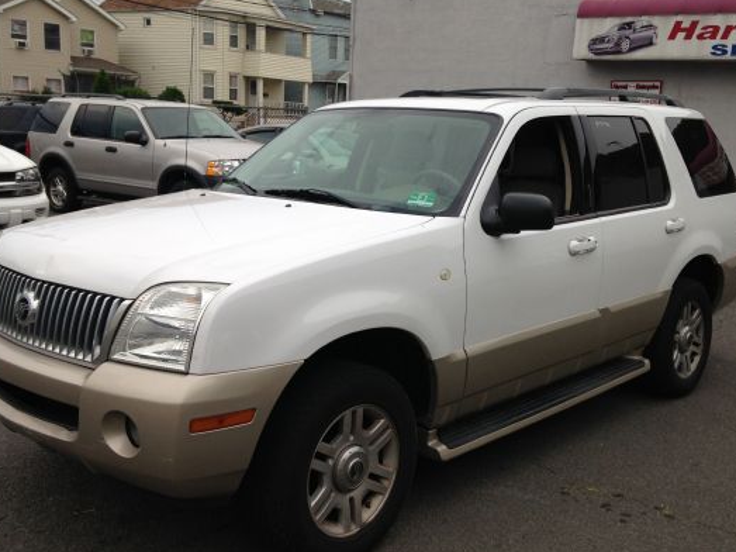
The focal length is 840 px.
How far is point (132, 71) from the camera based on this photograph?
4400 cm

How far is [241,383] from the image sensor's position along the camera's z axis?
2.75m

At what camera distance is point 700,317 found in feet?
17.8

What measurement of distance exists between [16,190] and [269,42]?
3922 centimetres

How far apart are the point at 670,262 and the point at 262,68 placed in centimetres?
4133

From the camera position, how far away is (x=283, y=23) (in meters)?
45.6

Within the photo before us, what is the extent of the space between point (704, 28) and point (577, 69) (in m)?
2.39

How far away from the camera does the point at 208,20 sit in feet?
138

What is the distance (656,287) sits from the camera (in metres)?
4.88

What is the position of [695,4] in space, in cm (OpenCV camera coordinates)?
(516, -427, 1330)

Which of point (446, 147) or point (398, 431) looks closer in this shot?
point (398, 431)

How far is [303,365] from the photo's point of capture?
3.03 metres

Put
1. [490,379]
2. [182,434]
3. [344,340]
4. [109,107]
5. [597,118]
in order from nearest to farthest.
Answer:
[182,434] < [344,340] < [490,379] < [597,118] < [109,107]

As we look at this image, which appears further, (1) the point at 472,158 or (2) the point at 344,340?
(1) the point at 472,158

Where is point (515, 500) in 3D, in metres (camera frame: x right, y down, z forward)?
(0.67, 1.02, 3.85)

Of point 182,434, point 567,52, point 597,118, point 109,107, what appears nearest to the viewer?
point 182,434

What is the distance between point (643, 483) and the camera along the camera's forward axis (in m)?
4.09

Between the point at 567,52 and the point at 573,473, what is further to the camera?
the point at 567,52

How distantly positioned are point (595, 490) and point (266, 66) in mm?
42763

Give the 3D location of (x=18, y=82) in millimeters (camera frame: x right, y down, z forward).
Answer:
(-16451, -9120, 39607)

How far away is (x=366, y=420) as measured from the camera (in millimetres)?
3263

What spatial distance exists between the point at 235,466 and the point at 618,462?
235 centimetres

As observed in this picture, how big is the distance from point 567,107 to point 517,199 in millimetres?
1078
